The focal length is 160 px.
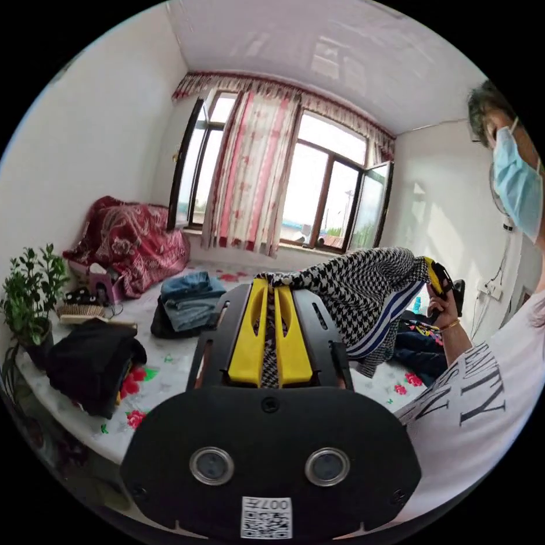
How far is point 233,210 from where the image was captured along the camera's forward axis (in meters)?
2.041

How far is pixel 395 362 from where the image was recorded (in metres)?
0.886

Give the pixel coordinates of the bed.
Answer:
(167, 366)

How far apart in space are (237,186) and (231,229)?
58.3 cm

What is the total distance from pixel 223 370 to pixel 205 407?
0.019 metres

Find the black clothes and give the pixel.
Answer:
(92,364)

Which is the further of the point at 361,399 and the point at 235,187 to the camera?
the point at 235,187

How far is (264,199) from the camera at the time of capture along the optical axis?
2060 millimetres

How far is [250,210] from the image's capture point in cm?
207.1

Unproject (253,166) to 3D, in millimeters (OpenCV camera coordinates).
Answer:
(-253, -1404, 1901)

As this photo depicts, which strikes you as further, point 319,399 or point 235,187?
point 235,187

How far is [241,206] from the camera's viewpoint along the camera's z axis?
204.3 centimetres

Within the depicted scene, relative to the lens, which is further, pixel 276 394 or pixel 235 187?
pixel 235 187

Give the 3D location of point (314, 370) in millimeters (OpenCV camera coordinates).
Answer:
(18, 43, 62)

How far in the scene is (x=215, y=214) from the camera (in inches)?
79.61

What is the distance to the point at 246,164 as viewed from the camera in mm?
1882

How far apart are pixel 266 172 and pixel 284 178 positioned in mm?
247

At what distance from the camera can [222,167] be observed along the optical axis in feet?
6.069

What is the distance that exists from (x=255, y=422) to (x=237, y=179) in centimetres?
232.6
